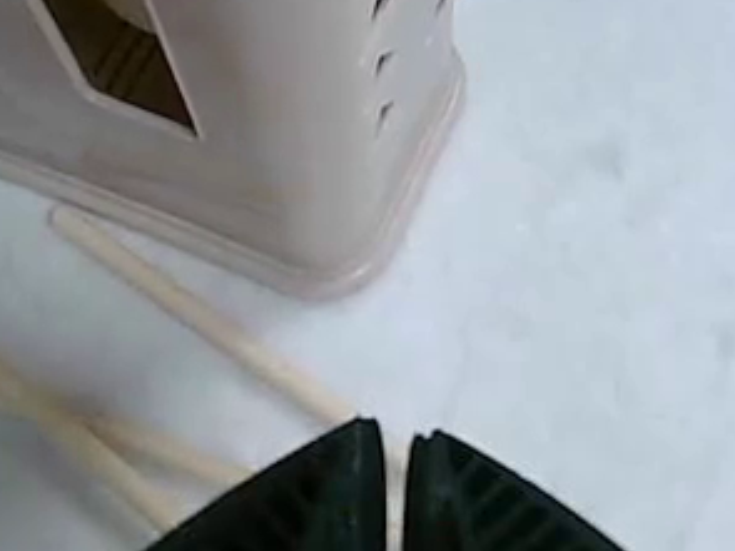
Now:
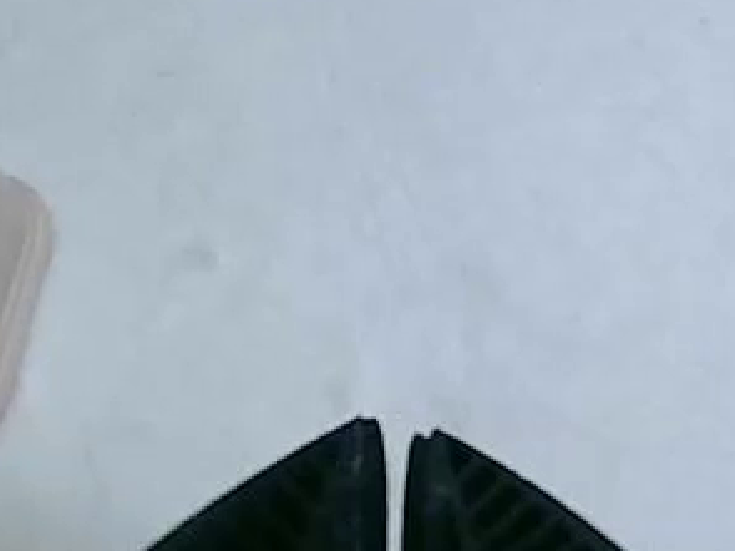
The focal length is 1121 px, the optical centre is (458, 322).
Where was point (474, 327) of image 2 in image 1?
out of view
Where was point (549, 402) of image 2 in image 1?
out of view
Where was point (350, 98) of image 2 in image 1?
out of view
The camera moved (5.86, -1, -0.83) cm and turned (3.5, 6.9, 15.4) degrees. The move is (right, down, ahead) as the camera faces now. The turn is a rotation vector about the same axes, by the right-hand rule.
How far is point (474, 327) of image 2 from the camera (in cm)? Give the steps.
Match in image 1: out of view, so can't triangulate
Depth by eye ≈ 27.7 cm
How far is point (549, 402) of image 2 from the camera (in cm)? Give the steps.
Match in image 1: out of view, so can't triangulate
Depth by eye ≈ 26.8 cm
